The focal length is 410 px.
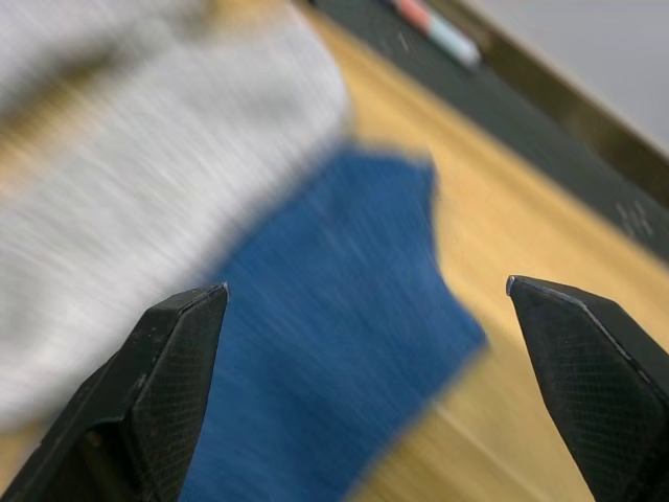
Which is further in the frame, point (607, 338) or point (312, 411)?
point (312, 411)

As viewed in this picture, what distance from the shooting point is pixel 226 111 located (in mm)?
189

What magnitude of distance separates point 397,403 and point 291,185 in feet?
0.324

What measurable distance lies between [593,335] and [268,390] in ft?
0.345

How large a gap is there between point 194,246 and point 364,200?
7.2cm

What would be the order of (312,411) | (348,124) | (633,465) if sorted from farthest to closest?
(348,124) > (312,411) > (633,465)

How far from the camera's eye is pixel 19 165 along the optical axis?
0.174m

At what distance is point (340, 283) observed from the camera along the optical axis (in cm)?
16.2

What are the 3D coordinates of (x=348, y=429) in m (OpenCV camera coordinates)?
(0.005, 0.063, 0.143)

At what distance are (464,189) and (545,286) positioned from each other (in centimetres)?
10.3

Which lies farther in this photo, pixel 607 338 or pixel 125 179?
pixel 125 179

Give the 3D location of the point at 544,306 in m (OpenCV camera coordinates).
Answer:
(0.046, 0.013, 0.090)

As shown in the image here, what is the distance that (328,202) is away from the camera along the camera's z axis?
6.95 inches

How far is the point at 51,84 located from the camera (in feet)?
0.616

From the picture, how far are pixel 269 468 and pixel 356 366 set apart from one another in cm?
4.5

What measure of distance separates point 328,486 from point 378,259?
84 millimetres

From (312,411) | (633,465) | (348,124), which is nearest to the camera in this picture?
(633,465)

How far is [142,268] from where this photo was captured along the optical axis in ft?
0.497

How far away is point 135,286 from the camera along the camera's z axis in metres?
0.148

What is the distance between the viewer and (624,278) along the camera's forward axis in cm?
17.6

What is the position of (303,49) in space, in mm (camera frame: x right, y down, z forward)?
(-16, -102, 209)

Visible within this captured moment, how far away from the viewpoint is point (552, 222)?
0.606ft

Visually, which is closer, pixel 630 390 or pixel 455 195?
pixel 630 390
